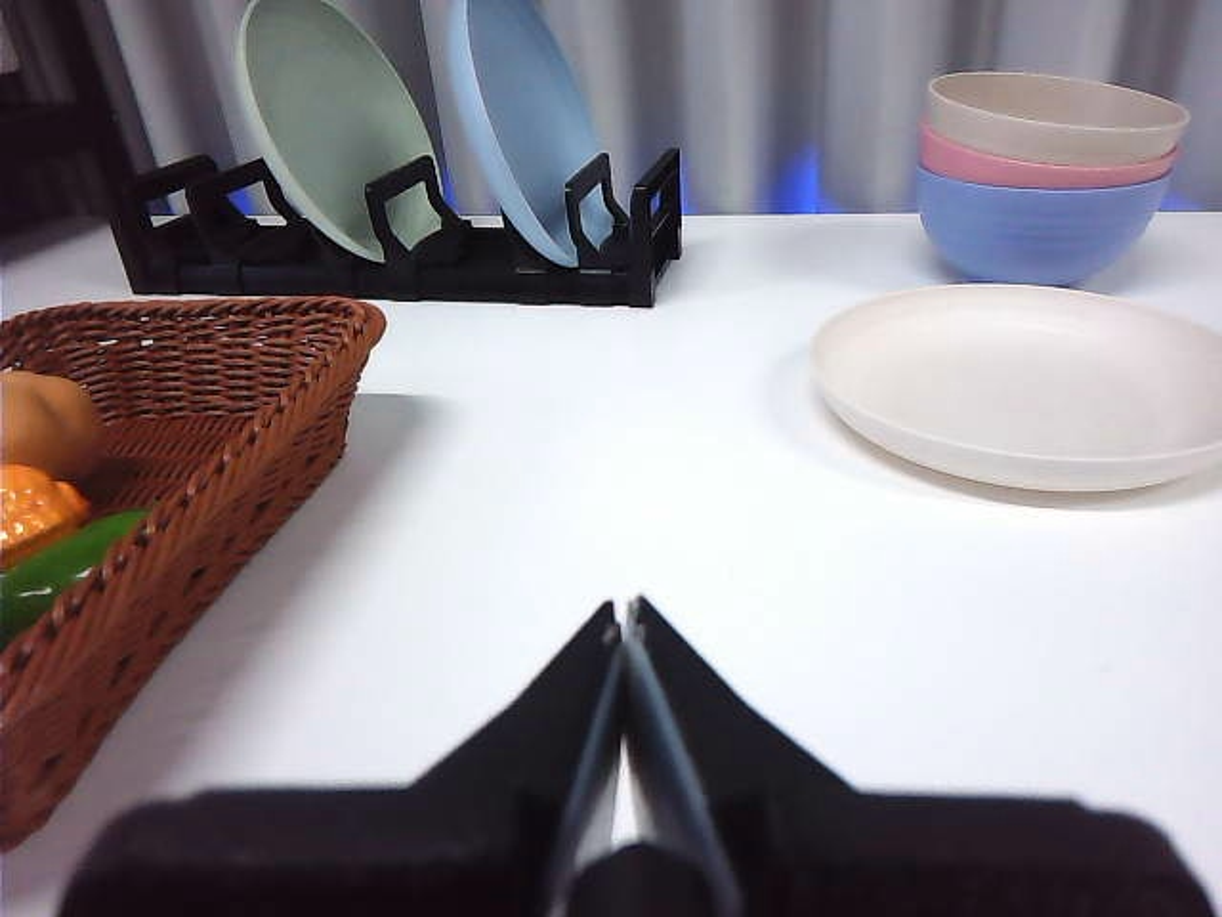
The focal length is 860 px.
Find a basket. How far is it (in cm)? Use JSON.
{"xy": [222, 396], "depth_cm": 43.0}
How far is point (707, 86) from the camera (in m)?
0.71
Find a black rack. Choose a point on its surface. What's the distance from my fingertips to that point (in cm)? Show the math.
Where the fingertips would meet: at (633, 662), depth ≈ 12.3 cm
Black rack: at (214, 249), depth ≈ 63.6 cm
Forward = object depth − fingertip depth = 63.6 − 12.3 = 51.3 cm
Right of the fingertips ≈ -30.3 cm
Down from the fingertips ≈ -18.2 cm
Distance = √(forward² + right² + down²) = √(51.3² + (-30.3)² + (-18.2)²) = 62.3 cm
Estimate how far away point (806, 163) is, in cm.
74.6
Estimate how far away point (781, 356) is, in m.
0.50
